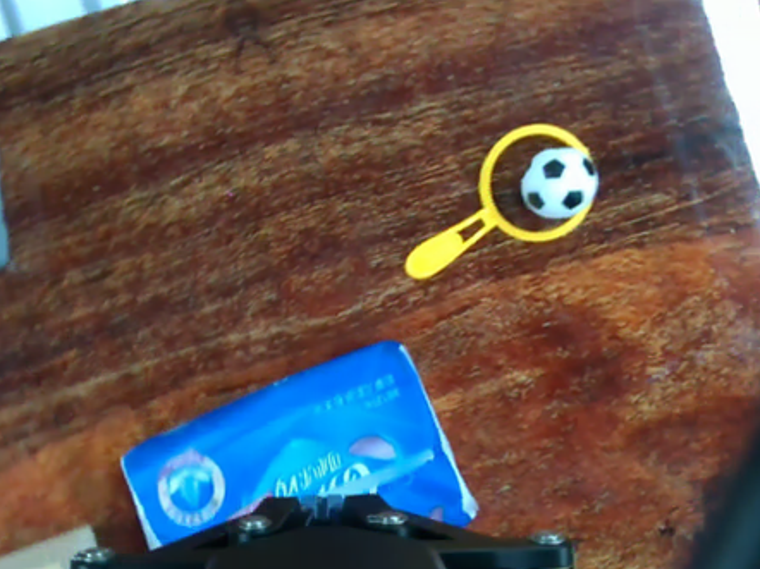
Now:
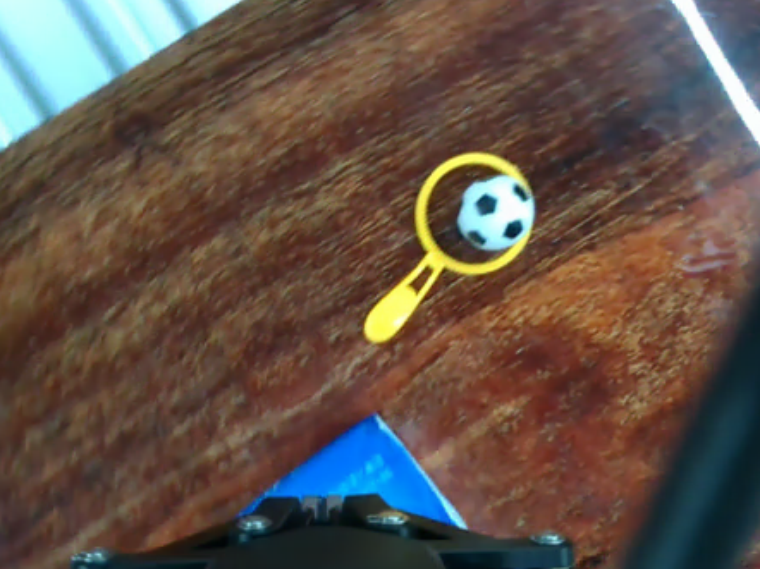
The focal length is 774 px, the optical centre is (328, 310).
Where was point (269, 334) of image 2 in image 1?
[315, 243]
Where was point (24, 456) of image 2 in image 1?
[60, 292]
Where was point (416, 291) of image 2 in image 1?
[463, 240]
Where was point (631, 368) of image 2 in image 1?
[649, 370]
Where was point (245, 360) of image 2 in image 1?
[286, 261]
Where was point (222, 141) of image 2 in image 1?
[320, 53]
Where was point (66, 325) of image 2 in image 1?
[131, 182]
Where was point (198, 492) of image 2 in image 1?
[210, 372]
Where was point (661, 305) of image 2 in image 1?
[692, 317]
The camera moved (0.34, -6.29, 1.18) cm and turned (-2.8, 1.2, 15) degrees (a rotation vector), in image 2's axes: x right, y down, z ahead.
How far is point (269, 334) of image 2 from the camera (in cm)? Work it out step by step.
Same point in image 1: (315, 243)
Lens distortion: small
Corrected for the turn = (315, 243) rotated by (2.8, -1.2, -15) degrees = (277, 213)
Shift in y = 213 - 334 = -121 px
Pixels from centre = 213 - 310 = -97 px
Depth = (focal length * move down - pixels from centre * move ahead) / shift = (774 * (-6.29) - (-97) * 1.18) / (-121) = (-4868.46 - (-114.46)) / (-121) = -4754 / (-121) = 39.3 cm
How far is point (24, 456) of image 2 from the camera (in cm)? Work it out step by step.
Same point in image 1: (60, 292)
Lens distortion: small
Corrected for the turn = (60, 292) rotated by (2.8, -1.2, -15) degrees = (41, 327)
Shift in y = 327 - 456 = -129 px
Pixels from centre = 327 - 310 = 17 px
Depth = (focal length * move down - pixels from centre * move ahead) / shift = (774 * (-6.29) - 17 * 1.18) / (-129) = (-4868.46 - 20.06) / (-129) = -4888.52 / (-129) = 37.9 cm
